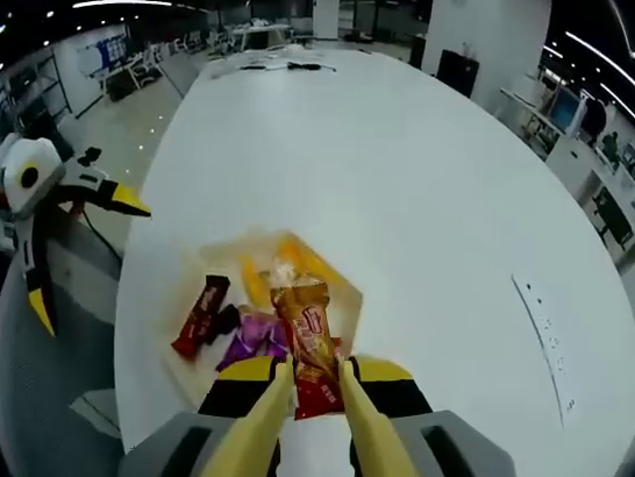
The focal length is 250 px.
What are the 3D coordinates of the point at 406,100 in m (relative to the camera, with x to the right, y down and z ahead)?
(0.292, -0.458, 0.683)

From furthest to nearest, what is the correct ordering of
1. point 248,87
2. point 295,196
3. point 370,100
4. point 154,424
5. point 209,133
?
point 248,87 > point 370,100 > point 209,133 > point 295,196 > point 154,424

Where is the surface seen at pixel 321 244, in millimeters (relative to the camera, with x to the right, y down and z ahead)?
(5, 8, 318)

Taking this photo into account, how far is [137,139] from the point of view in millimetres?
2412

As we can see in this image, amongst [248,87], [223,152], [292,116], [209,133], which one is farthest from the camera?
[248,87]

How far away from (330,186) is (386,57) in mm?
1452

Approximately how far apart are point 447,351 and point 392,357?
70 millimetres

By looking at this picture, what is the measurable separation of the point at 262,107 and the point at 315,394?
657 mm

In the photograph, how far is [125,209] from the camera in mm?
192

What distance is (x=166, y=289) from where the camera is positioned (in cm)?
26.9

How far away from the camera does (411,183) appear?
0.406 metres

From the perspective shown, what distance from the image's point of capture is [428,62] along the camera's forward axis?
222.8cm

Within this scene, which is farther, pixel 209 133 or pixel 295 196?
pixel 209 133

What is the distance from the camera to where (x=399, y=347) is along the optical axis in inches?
9.43

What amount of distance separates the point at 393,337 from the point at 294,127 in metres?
0.465

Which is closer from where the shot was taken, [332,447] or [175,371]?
[332,447]

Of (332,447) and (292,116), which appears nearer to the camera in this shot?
(332,447)

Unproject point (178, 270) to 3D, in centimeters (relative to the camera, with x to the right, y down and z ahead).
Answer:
(-18.3, 4.0, 28.6)

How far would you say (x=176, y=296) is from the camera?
26.3 cm

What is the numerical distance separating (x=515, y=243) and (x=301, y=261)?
379mm

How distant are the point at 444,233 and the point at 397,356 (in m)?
0.204

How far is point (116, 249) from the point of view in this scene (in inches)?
11.60

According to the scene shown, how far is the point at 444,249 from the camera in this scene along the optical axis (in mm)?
322
